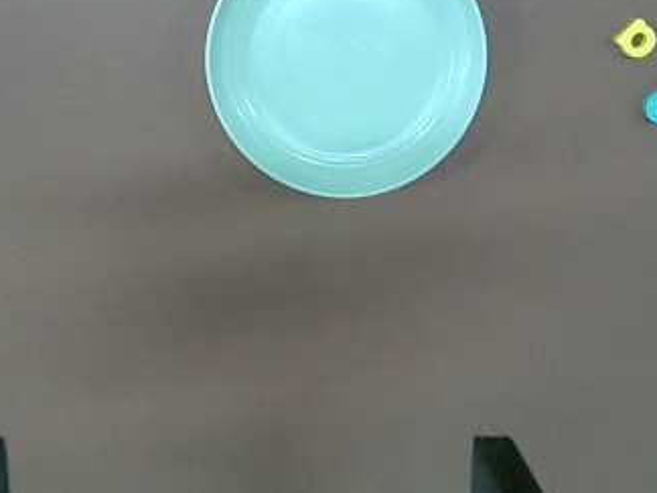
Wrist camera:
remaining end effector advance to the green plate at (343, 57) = 41.7 centimetres
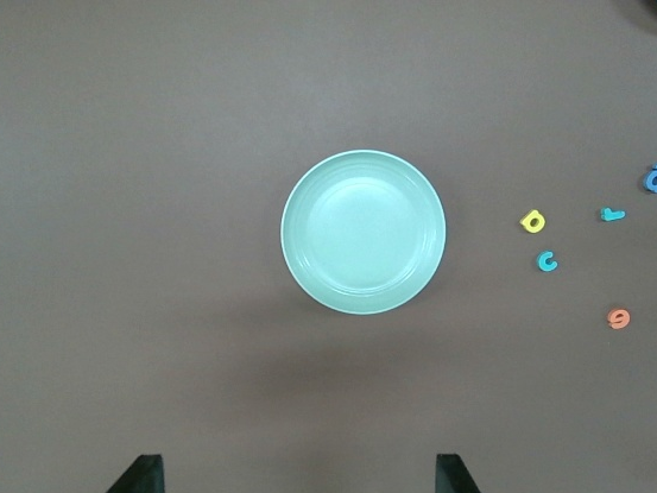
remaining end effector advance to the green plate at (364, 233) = 41.6 centimetres
